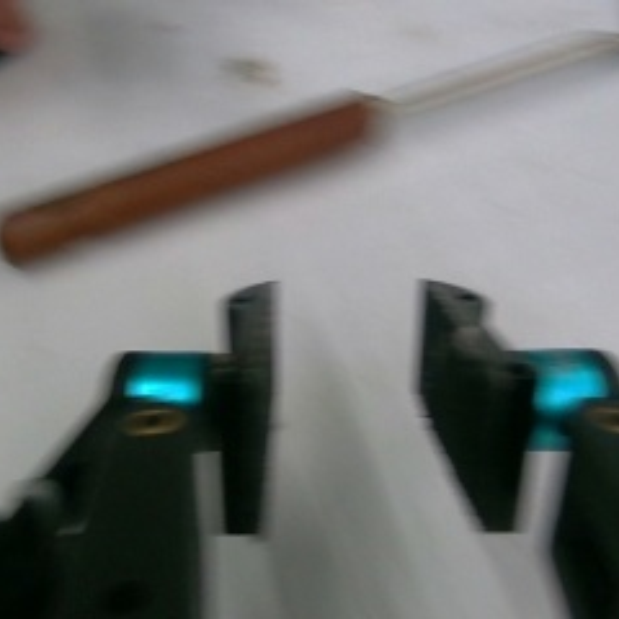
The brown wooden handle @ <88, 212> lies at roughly 6.7 inches from the camera.
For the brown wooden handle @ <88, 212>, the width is 0.6 inches.
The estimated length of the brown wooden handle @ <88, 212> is 4.8 inches.
